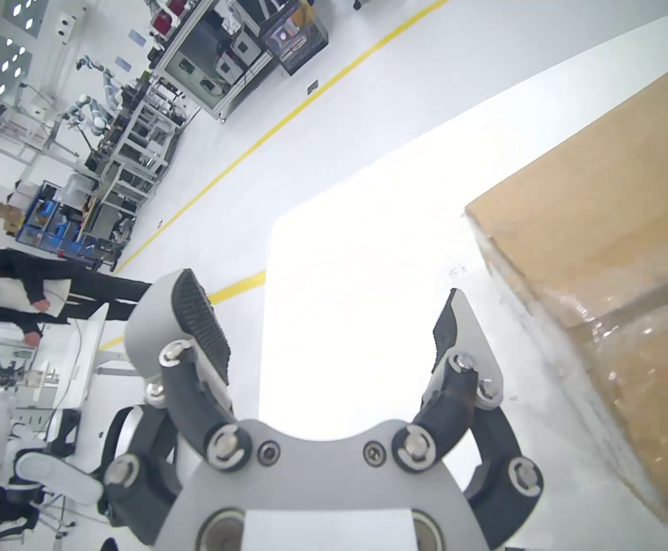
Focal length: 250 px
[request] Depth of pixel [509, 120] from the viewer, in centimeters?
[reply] I'd say 36.3 centimeters.
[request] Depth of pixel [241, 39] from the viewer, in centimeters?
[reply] I'd say 237.0 centimeters.
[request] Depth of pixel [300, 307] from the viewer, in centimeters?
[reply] I'd say 51.1 centimeters.
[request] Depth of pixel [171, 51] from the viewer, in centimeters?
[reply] I'd say 238.2 centimeters.
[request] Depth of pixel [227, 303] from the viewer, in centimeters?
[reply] I'd say 176.4 centimeters.
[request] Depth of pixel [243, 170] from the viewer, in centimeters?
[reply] I'd say 227.7 centimeters.
